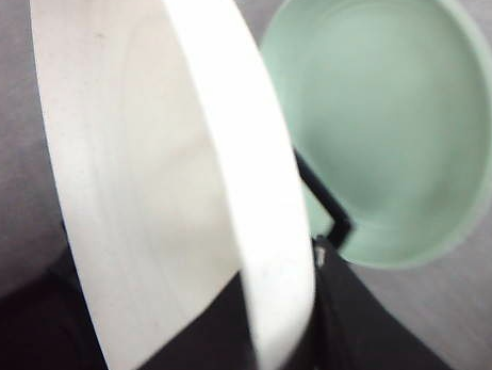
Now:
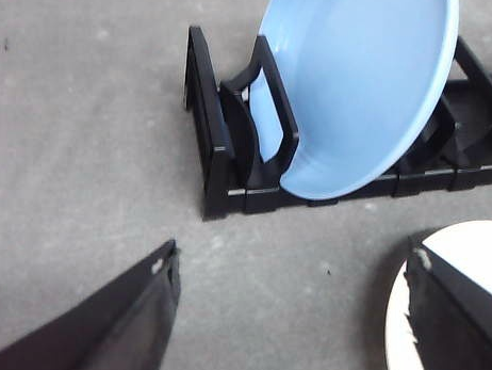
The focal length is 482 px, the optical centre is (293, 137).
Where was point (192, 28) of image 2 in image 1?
out of view
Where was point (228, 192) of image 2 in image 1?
out of view
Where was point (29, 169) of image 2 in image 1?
out of view
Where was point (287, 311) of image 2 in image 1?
out of view
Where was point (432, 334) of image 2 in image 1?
on the gripper
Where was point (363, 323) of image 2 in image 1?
out of view
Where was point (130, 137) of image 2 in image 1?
out of view
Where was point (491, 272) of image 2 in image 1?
out of view
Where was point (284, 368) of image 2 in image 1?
out of view
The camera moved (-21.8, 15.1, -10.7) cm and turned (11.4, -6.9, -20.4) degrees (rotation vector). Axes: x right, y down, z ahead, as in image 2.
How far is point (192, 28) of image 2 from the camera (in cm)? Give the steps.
In image 1: out of view, so can't triangulate
Estimated depth ≈ 35.8 cm
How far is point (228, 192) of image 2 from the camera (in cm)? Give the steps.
In image 1: out of view, so can't triangulate
Estimated depth ≈ 33.4 cm
